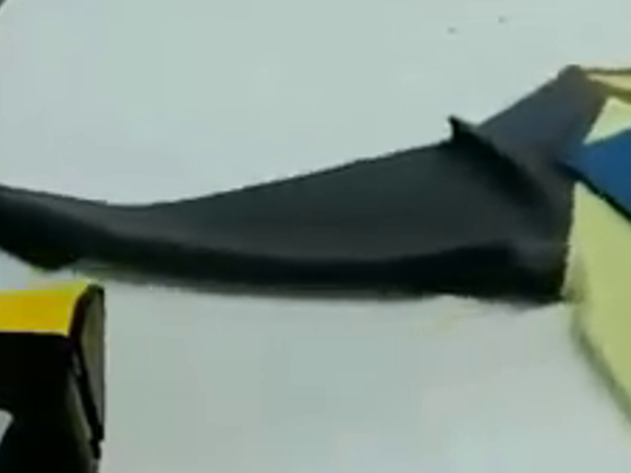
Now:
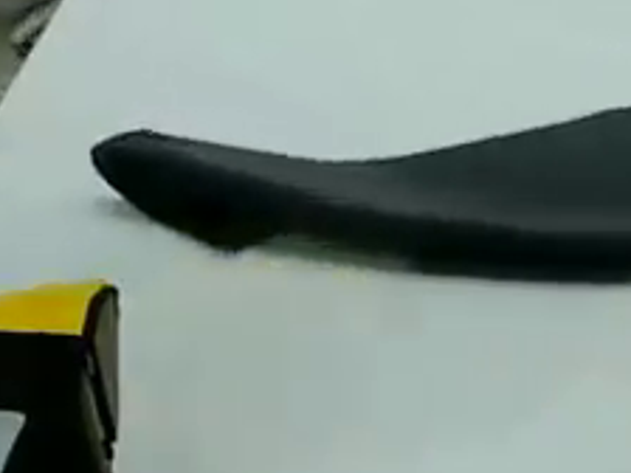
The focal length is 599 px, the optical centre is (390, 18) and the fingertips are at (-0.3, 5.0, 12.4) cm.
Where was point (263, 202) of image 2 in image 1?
[80, 240]
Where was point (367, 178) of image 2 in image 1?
[163, 219]
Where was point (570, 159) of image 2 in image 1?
[320, 201]
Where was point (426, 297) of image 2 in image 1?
[195, 311]
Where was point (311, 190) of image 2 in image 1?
[118, 230]
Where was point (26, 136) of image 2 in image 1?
out of view
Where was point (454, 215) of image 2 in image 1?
[215, 247]
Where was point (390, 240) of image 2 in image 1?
[171, 267]
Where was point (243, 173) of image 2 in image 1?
[66, 216]
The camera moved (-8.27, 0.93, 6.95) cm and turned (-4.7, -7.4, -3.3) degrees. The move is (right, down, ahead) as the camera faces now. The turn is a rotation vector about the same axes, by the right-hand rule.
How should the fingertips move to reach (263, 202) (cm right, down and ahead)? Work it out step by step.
Same point in image 1: (80, 240)
Lens distortion: too large to triangulate
Depth ~ 21.7 cm
Right of the camera ~ -4.9 cm
Down from the camera ~ 7.0 cm
From the fingertips = (right, down, depth) - fingertips = (-4.9, 7.0, 21.7) - (-0.3, 5.0, 12.4) = (-4.6, 2.0, 9.3) cm
If I closed now, would that point be between the fingertips? no
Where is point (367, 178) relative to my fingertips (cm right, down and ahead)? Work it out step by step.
Same point in image 1: (163, 219)
Lens distortion: too large to triangulate
Depth ~ 23.7 cm
Right of the camera ~ -0.9 cm
Down from the camera ~ 6.5 cm
From the fingertips = (right, down, depth) - fingertips = (-0.9, 6.5, 23.7) - (-0.3, 5.0, 12.4) = (-0.6, 1.5, 11.3) cm
If I closed now, would that point be between the fingertips? no
